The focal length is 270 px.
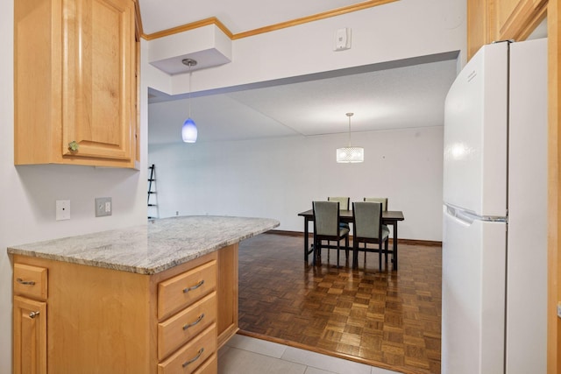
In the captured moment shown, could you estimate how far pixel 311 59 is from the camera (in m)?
1.73

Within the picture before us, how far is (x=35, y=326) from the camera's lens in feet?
3.92

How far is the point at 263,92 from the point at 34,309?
2546 millimetres

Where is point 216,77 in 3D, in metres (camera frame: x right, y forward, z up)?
(-0.48, 2.03, 0.81)

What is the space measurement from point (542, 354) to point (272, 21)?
1989 mm

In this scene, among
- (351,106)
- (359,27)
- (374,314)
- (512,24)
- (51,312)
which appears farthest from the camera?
(351,106)

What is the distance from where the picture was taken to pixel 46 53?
1154 mm

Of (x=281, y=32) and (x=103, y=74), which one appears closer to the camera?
(x=103, y=74)

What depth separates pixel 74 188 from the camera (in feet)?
4.93

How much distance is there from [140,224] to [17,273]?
0.68m

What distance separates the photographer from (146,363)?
97 centimetres

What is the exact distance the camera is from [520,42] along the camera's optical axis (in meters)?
0.81

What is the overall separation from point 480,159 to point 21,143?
184cm

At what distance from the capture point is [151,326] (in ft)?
3.18

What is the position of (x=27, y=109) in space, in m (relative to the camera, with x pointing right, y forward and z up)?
(-1.13, 1.22, 0.34)

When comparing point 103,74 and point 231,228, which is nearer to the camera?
point 103,74

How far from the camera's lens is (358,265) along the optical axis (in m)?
3.73

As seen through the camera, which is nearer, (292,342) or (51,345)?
(51,345)

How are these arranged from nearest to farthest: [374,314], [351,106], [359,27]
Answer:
[359,27], [374,314], [351,106]

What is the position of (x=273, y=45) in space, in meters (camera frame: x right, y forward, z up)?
(-0.05, 1.83, 0.94)

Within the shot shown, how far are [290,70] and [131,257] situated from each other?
141cm

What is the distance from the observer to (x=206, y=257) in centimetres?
125

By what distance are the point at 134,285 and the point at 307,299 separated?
2.00 meters
